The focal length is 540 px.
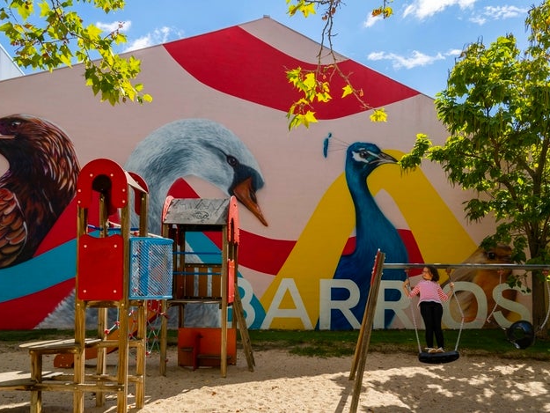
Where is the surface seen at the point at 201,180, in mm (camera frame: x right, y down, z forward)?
(-1662, -601, 12322)

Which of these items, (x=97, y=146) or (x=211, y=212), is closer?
(x=211, y=212)

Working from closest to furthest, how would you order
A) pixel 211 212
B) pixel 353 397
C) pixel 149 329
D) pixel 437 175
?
pixel 353 397 → pixel 211 212 → pixel 149 329 → pixel 437 175

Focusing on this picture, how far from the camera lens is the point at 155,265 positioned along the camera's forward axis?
6.00 m

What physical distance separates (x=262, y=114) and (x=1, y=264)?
6615 millimetres

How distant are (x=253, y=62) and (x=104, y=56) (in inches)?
260

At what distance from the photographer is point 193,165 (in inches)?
485

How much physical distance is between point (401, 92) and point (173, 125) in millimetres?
5563

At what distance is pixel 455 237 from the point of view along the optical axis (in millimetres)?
13148

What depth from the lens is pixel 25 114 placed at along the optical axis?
11.9m

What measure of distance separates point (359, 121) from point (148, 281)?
27.8 feet

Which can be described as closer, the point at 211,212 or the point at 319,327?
the point at 211,212

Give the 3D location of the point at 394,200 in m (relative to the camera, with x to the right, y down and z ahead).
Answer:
(2.85, -0.15, 12.99)

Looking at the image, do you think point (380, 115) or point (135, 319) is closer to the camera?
point (380, 115)

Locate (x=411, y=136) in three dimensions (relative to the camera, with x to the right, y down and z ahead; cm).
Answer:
(330, -168, 1318)

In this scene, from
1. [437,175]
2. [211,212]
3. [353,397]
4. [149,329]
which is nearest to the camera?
[353,397]

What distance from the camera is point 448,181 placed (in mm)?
13224

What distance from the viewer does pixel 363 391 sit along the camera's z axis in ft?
24.5

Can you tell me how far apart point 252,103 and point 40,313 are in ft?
21.6

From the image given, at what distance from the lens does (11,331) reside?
11253 mm

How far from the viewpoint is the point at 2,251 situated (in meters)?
11.6

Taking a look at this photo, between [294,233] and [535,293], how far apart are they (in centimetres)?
529

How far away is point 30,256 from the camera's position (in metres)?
11.7
